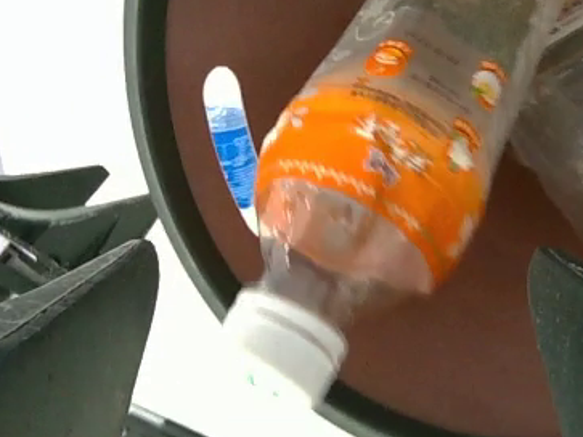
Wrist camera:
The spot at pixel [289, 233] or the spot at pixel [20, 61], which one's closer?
The spot at pixel [289, 233].
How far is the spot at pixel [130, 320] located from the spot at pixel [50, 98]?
0.581 m.
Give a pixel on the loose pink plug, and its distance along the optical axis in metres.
Not in the image.
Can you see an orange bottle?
Yes.
